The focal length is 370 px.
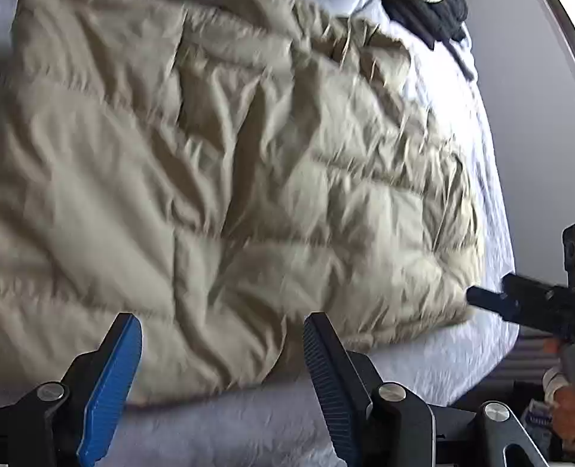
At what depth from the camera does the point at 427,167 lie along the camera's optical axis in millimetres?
369

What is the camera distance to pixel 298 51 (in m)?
0.283

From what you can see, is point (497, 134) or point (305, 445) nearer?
point (305, 445)

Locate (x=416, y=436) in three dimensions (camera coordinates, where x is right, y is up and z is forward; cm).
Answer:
(3.0, -4.3, 6.8)

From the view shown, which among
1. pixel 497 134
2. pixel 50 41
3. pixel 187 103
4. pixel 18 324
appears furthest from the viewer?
pixel 497 134

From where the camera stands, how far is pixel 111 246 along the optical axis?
0.553ft

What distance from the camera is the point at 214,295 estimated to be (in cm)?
21.8

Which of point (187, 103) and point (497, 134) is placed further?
point (497, 134)

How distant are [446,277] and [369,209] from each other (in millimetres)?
146

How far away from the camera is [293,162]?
0.250 meters

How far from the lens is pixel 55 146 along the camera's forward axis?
0.494 ft

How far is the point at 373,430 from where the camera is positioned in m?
0.076

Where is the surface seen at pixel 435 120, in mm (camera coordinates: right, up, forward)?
(185, 133, 412)

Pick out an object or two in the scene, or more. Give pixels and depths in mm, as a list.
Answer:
- beige quilted puffer jacket [219, 153]: 223 mm

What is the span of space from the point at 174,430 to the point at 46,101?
8.35 inches

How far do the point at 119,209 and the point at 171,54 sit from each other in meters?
0.114

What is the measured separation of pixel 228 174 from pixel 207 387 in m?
0.132

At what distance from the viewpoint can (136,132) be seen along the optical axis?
0.190 meters
